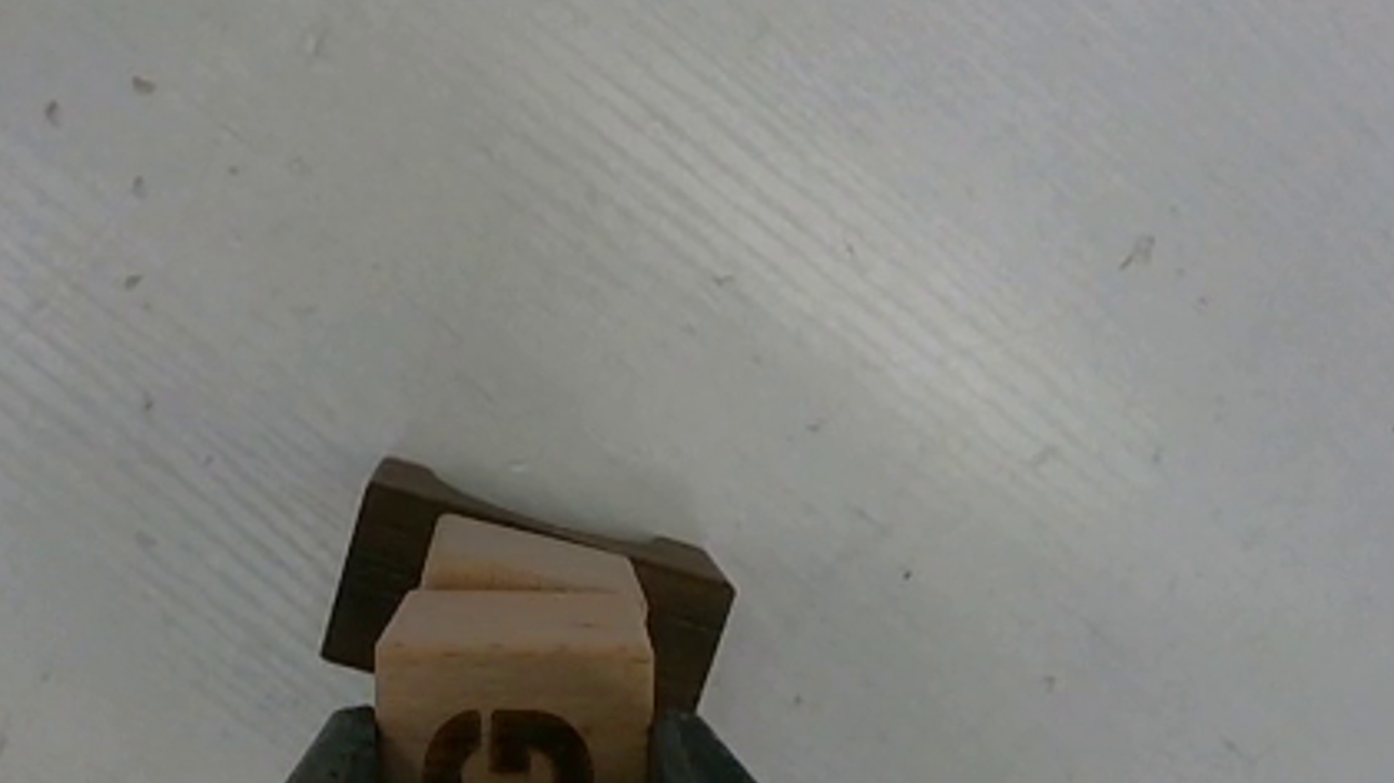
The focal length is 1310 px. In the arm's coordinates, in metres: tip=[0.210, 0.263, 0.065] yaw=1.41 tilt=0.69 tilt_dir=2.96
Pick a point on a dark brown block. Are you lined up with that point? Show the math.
Dark brown block: pixel (688, 605)
Where the gripper would land, going straight down: (529, 712)
Offset right in the picture: about 0.023 m
Offset up in the picture: about 0.003 m
Picture right, in the arm's axes = (cos(yaw), sin(yaw)) = (cos(1.41), sin(1.41)) = (0.160, 0.987)
Picture up, in the arm's axes = (-sin(yaw), cos(yaw)) = (-0.987, 0.160)
Move = offset right * picture right + offset up * picture up = 0.023 * (0.160, 0.987) + 0.003 * (-0.987, 0.160) = (0.001, 0.023) m
Target = tip + move = (0.210, 0.263) + (0.001, 0.023) = (0.211, 0.286) m
Distance to move = sqrt(0.001^2 + 0.023^2) = 0.023 m
Lined up (within 0.02 m)? 0.023 >= 0.02, so no
